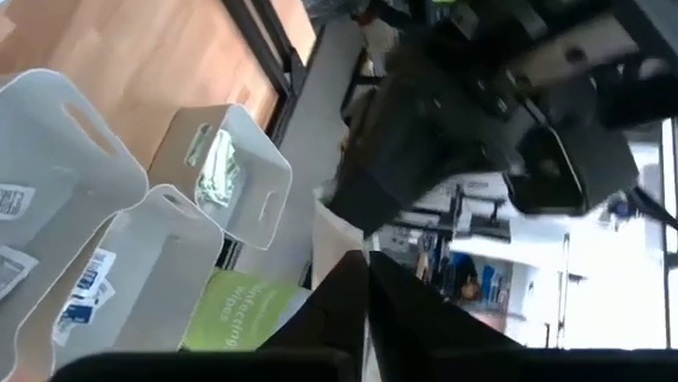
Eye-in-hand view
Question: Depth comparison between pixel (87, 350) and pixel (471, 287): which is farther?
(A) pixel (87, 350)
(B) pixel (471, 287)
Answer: B

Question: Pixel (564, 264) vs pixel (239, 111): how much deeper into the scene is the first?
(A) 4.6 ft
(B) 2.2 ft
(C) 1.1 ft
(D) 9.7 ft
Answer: D

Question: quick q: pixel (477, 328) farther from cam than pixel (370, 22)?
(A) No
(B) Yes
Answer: A

